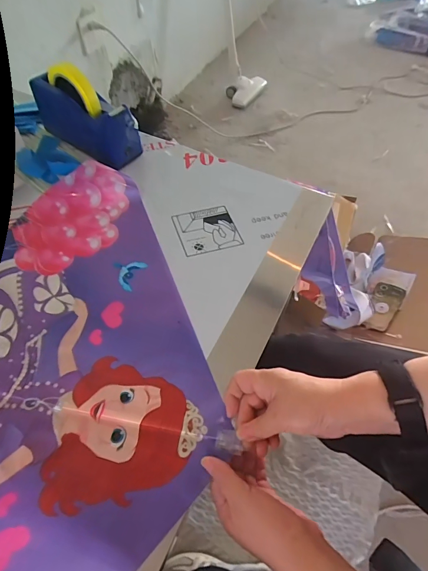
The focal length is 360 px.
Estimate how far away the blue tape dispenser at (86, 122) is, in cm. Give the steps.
Opposite edges: (34, 77), (136, 159)
Physical span ~ 23.0 cm
Apparent span = sqrt((136 - 34)**2 + (159 - 77)**2) = 131 px
Distance from the camera = focal length * physical span / apparent span = 360 * 23.0 / 131 = 63.2 cm
